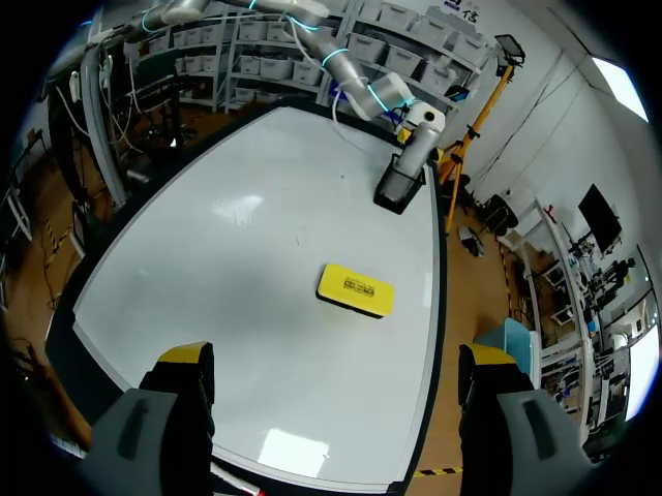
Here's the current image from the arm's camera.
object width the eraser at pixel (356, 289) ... 5.2 cm.
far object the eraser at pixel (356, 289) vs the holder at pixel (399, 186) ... The holder.
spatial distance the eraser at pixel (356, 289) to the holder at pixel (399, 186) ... 24.2 cm.
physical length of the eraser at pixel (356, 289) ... 11.3 cm.
